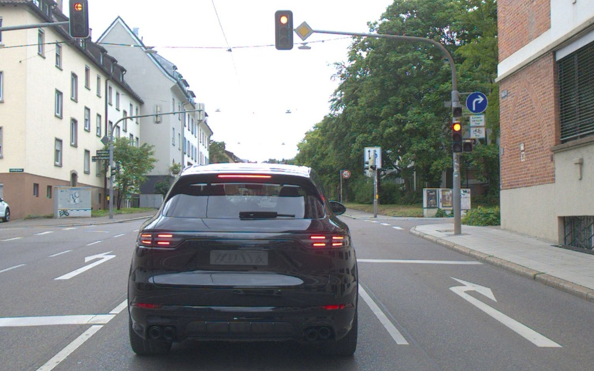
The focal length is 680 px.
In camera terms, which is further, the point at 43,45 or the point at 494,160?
the point at 494,160

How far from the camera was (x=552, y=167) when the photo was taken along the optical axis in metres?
16.5

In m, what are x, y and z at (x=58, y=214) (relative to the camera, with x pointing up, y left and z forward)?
(-1.53, 13.17, 37.68)

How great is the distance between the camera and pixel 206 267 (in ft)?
17.2

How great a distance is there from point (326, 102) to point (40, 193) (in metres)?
31.1

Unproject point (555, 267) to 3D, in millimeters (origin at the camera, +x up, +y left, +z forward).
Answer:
(-1358, -4475, 11874)

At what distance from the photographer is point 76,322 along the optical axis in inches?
293

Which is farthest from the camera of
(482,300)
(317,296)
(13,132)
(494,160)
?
(494,160)

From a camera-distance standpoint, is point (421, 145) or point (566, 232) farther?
point (421, 145)

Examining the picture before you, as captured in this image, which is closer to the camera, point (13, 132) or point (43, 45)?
point (13, 132)

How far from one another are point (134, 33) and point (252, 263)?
7238 cm

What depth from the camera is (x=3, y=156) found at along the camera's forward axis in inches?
1448

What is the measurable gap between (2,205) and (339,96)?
35.4 meters

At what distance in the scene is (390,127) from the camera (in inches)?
1664

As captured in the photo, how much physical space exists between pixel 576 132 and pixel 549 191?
1577 mm

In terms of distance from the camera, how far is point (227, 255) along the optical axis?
5.30 m

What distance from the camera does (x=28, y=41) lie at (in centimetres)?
3720

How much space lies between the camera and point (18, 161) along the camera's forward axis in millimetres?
36786

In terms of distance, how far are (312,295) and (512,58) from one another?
50.5 feet

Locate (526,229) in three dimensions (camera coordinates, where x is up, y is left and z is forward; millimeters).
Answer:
(-1097, -6054, 18053)

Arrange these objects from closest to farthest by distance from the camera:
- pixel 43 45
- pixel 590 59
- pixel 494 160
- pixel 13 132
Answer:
pixel 590 59 → pixel 13 132 → pixel 43 45 → pixel 494 160

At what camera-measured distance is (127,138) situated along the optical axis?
5322 centimetres

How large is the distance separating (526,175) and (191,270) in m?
14.6
